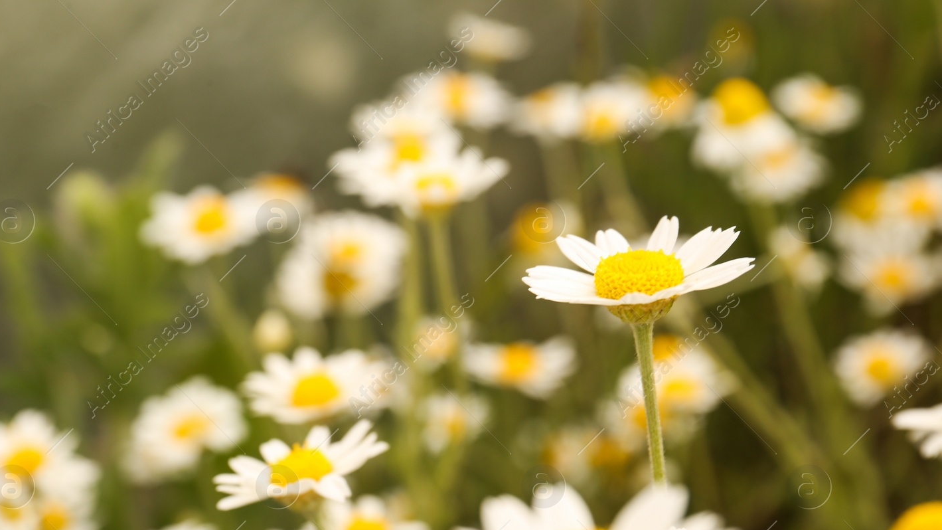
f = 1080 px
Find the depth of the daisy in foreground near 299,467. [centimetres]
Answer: 15.3
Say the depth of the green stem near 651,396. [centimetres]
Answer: 12.6
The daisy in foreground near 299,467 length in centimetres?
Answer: 2.5
